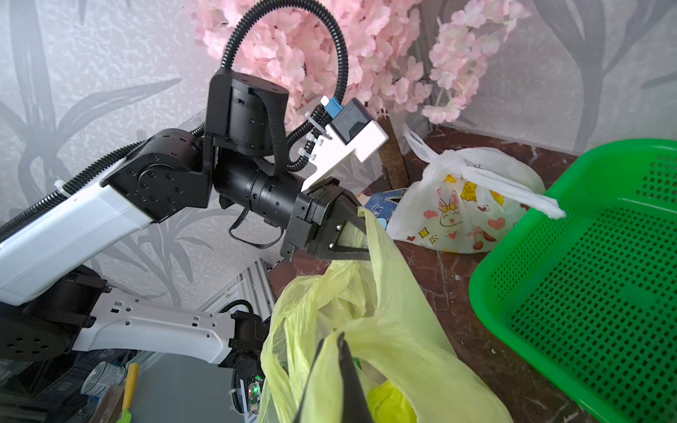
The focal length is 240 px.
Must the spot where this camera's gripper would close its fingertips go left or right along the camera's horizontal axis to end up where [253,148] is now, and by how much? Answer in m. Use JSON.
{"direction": "left", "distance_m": 0.076}

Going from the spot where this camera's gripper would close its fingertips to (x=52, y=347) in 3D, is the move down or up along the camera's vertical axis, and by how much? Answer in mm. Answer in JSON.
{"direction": "down", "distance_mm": 91}

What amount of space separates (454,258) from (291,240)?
38.9 centimetres

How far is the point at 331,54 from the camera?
1.291 feet

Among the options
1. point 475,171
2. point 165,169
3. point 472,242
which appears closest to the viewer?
point 165,169

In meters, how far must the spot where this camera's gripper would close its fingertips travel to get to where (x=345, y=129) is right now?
0.167

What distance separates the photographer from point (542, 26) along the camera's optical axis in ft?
1.466

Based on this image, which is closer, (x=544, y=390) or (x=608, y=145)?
(x=544, y=390)

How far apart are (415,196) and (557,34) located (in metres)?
0.378

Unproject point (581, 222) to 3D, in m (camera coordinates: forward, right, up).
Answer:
(0.408, 0.432, -0.016)

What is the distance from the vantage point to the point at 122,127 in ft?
1.612

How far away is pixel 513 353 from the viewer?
0.350m

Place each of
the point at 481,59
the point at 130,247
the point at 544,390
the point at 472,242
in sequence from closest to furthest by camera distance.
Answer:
the point at 544,390 < the point at 481,59 < the point at 472,242 < the point at 130,247

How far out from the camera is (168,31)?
0.460m

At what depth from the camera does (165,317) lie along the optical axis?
14.23 inches

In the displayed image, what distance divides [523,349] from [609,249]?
0.254m

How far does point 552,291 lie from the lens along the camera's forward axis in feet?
1.217

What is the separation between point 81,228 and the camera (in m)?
0.220

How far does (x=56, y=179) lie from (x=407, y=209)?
71.1 centimetres

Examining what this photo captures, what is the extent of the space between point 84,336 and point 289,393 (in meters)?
0.293

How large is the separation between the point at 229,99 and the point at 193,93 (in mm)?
402

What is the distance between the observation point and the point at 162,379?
0.629 metres

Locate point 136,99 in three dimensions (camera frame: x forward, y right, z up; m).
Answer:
(0.482, -0.394, 0.215)

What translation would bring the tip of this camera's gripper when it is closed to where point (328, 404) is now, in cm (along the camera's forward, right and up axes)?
(-3.2, -0.1, 0.3)

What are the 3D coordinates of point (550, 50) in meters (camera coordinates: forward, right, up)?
(0.459, 0.425, 0.294)

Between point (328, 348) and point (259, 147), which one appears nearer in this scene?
point (328, 348)

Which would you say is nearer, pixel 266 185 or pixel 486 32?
pixel 266 185
